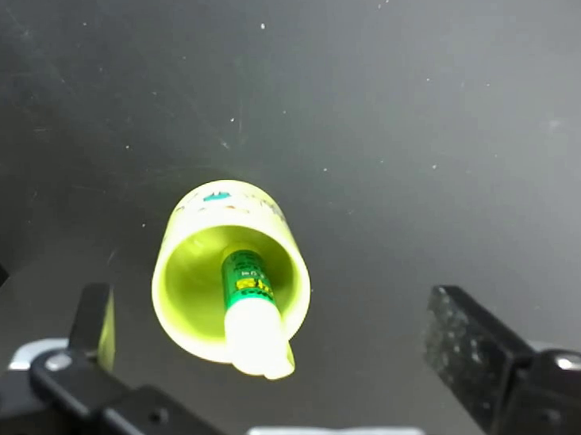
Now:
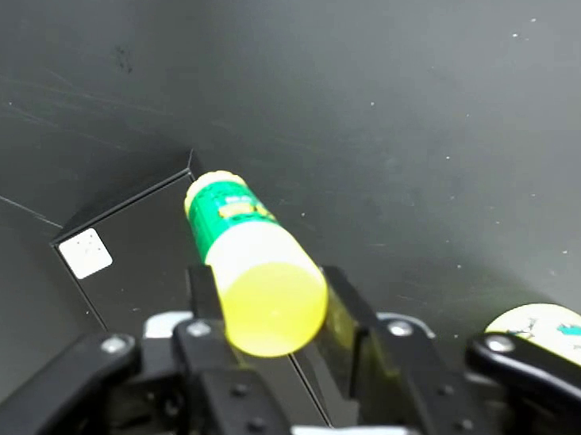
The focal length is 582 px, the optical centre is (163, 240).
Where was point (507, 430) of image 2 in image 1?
on the gripper
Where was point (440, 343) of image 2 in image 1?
[131, 234]
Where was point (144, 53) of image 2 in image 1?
out of view
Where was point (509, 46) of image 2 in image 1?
out of view
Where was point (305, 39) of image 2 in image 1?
out of view
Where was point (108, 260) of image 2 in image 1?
out of view
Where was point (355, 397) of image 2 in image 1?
on the gripper
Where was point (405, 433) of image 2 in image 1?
on the gripper
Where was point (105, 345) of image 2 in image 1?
on the gripper
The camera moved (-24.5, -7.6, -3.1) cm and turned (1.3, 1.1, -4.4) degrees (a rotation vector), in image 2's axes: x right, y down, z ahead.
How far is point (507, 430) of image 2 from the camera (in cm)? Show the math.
Match in image 1: it moves with the camera, so can't triangulate
Estimated depth: about 11.9 cm
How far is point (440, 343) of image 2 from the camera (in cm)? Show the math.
Match in image 1: (131, 234)
Lens distortion: small
Without the rotation = (131, 234) rotated by (-1.3, -1.1, 4.4) degrees = (120, 244)
Disparity in x = 120 - 440 = -320 px
Pixels from centre = 120 - 163 = -43 px
Depth = (focal length * move right - pixels from centre * move ahead) / disparity = (582 * (-24.5) - (-43) * (-3.1)) / (-320) = (-14259 - 133.3) / (-320) = -14392.3 / (-320) = 45.0 cm
